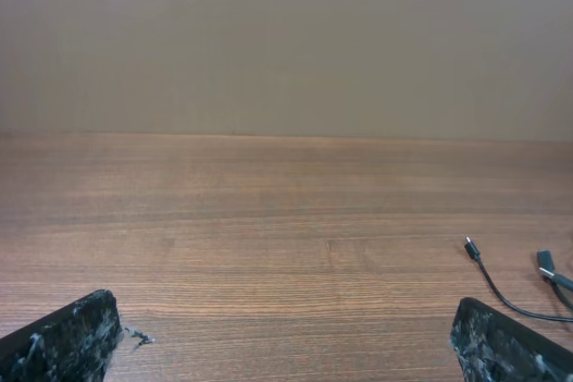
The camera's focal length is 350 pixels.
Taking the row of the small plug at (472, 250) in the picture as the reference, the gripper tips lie below it.
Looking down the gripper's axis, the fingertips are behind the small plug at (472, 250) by 23.3 cm.
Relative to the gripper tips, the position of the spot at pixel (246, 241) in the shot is higher.
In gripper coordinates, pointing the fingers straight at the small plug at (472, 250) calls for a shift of 19.2 cm right and 15.1 cm down.
